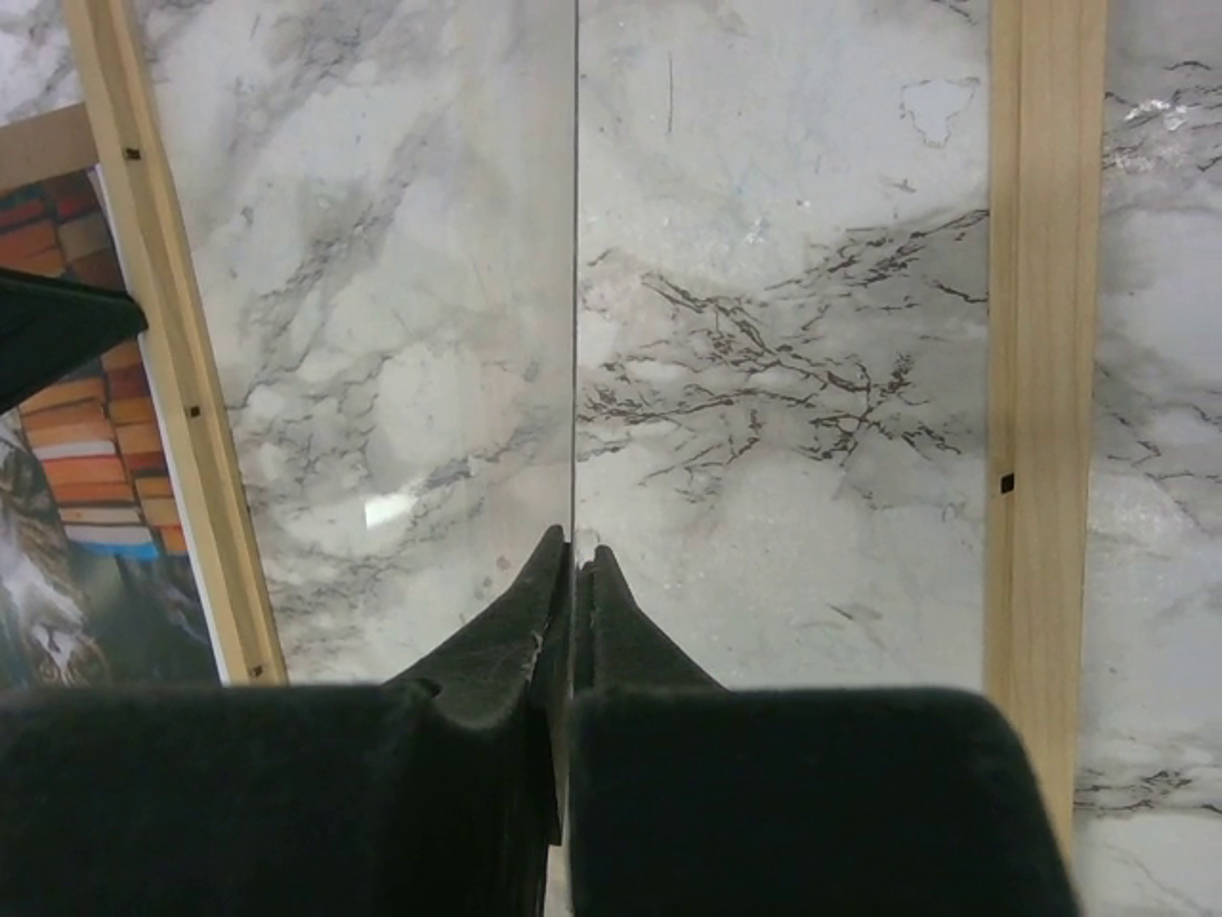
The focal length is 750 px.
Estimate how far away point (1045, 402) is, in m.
0.177
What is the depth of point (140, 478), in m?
0.358
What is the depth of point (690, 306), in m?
0.217
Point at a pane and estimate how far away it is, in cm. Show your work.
Location: (783, 228)
Opposite edges: (579, 342), (986, 342)
Size in the image = 986 - 579 = 407 px
Actual size ~ 11.5 cm
Depth = focal length * actual size / size in the image = 750 * 11.5 / 407 = 21.2 cm
